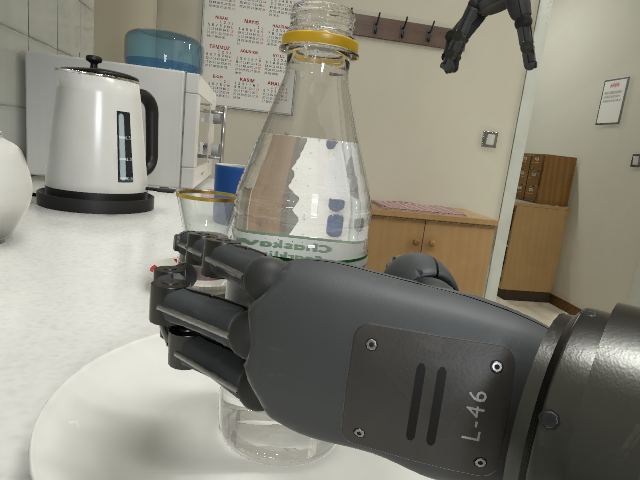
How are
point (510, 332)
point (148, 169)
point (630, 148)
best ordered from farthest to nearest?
point (630, 148)
point (148, 169)
point (510, 332)

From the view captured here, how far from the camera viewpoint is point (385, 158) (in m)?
2.520

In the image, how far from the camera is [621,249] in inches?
125.25

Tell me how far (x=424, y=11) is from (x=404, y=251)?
4.064ft

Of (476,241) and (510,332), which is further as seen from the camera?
(476,241)

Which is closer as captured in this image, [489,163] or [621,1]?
[489,163]

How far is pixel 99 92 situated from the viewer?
0.710 m

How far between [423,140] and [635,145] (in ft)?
5.489

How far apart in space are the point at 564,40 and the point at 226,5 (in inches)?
122.01

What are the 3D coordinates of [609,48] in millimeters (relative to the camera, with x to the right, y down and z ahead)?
(2131, -1410, 3441)

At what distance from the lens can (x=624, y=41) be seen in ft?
10.838

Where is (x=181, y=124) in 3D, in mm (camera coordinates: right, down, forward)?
(-309, -258, 1044)

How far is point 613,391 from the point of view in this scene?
8.9 cm

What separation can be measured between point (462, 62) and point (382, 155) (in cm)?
63.9

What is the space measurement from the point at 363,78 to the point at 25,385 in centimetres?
238.4

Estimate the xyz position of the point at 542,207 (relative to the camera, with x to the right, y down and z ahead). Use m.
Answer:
(1.753, -0.256, 3.683)

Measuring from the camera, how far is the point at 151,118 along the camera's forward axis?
2.861 ft

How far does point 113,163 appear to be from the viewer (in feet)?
2.402

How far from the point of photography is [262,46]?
231.1 centimetres

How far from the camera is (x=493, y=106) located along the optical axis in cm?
254.1

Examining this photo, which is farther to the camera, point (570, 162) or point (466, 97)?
point (570, 162)

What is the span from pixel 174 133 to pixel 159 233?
1.551 feet

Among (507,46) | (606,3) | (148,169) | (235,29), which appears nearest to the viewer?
(148,169)
